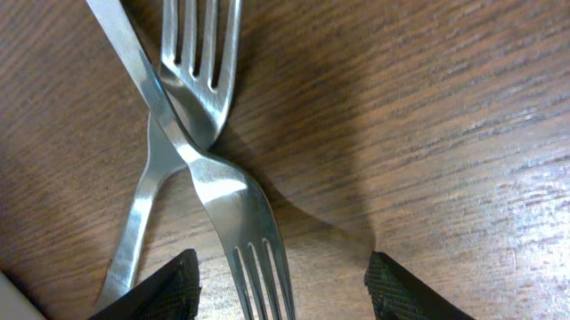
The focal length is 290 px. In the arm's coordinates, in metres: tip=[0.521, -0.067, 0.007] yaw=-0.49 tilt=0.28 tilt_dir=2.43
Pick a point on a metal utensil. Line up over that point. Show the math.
Metal utensil: pixel (228, 190)
Where the gripper would land: (291, 242)
Error right in the picture ≈ -0.021 m
Error up in the picture ≈ 0.020 m
Picture right, in the arm's axes = (cos(yaw), sin(yaw)) = (cos(-0.49), sin(-0.49)) = (0.882, -0.471)
Picture up, in the arm's axes = (-sin(yaw), cos(yaw)) = (0.471, 0.882)
Move = error right × picture right + error up × picture up = -0.021 × (0.882, -0.471) + 0.020 × (0.471, 0.882) = (-0.009, 0.028) m
Goal = tip + move = (0.521, -0.067) + (-0.009, 0.028) = (0.512, -0.039) m
Length of the move = √((-0.009)² + 0.028²) = 0.029 m
Lined up already (within 0.02 m)? 0.029 ≥ 0.02, so no
